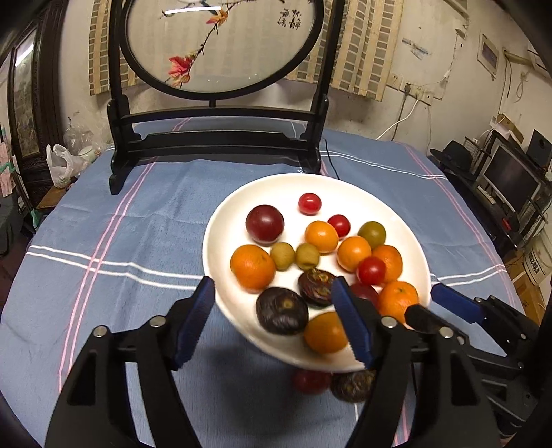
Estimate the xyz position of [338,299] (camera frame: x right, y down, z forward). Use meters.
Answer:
(0.035, 0.039, 0.106)

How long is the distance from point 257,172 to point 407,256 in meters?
0.267

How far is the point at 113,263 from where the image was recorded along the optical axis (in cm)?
19.3

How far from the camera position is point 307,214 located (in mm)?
280

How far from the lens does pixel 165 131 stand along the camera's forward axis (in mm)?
430

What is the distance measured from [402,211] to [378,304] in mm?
238

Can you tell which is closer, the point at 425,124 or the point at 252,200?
the point at 252,200

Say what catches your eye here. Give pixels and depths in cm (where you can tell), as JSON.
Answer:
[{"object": "white plate", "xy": [345, 190], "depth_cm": 29.8}, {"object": "black stand", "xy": [214, 141], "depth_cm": 32.7}, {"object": "red tomato", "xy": [311, 381], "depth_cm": 12.8}, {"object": "mangosteen", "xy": [281, 310], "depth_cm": 15.9}, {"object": "white plastic bag", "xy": [62, 165]}]

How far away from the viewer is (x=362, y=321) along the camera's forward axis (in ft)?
0.254

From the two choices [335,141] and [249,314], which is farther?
[335,141]

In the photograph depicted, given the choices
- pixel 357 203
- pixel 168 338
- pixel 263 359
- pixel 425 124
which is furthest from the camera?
pixel 425 124

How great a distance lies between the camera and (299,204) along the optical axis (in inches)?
10.82

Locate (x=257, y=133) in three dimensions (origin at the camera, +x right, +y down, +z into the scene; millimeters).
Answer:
(-26, -156, 330)

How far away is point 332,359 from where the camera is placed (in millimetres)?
137

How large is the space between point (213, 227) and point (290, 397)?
0.179 m

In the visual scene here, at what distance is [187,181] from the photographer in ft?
1.004

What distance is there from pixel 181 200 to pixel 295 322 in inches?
8.72

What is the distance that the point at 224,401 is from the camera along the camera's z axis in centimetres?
12.6
